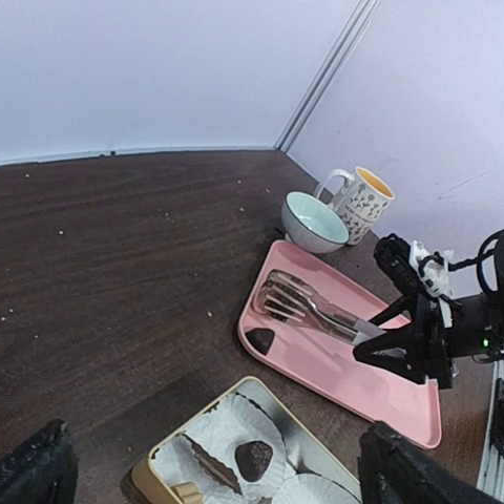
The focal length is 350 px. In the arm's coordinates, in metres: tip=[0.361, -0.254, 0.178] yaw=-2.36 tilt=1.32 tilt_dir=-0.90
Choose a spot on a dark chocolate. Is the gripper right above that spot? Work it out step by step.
Dark chocolate: at (255, 459)
Going straight down, the gripper lands: below the picture
Offset right in the picture ≈ 0.095 m
Offset up in the picture ≈ 0.053 m
Picture right, in the arm's axes = (cos(yaw), sin(yaw)) = (cos(-2.36), sin(-2.36)) = (-0.710, -0.704)
Picture up, in the arm's axes = (-sin(yaw), cos(yaw)) = (0.704, -0.710)
Move = offset right · picture right + offset up · picture up = 0.095 · (-0.710, -0.704) + 0.053 · (0.704, -0.710) = (-0.030, -0.105) m
Target = tip + move = (0.361, -0.254) + (-0.030, -0.105) = (0.331, -0.359) m
Length of the move = √((-0.030)² + (-0.105)²) = 0.109 m
Lined up (within 0.02 m)? 0.109 ≥ 0.02, so no
